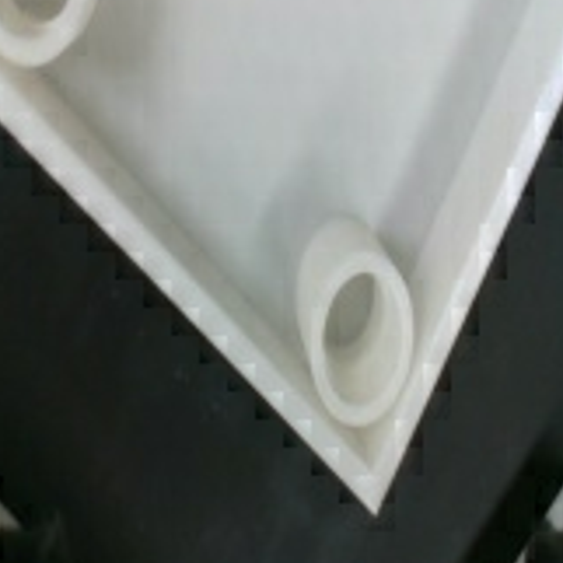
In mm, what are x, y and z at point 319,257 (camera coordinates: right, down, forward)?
(12, -4, 177)

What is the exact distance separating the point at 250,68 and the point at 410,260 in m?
0.067

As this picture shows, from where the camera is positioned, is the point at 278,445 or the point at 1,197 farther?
the point at 278,445

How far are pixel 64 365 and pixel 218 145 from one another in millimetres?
68

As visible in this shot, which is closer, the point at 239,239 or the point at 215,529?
the point at 239,239

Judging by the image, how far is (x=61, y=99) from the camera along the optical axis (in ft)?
0.542

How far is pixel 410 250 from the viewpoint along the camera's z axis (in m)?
0.193

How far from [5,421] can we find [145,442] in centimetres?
4.7

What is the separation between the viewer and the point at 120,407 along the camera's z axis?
0.192 metres

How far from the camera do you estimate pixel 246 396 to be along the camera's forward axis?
199 millimetres

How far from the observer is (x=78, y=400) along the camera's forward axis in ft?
0.620

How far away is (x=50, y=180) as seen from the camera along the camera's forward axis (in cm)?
17.5

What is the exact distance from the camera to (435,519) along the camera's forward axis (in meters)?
0.221

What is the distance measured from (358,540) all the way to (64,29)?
0.148 m

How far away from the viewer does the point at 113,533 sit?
0.200 metres

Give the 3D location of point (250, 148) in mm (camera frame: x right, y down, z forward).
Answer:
(-10, -24, 180)

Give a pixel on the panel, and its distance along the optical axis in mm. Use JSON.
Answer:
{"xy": [250, 99], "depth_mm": 177}
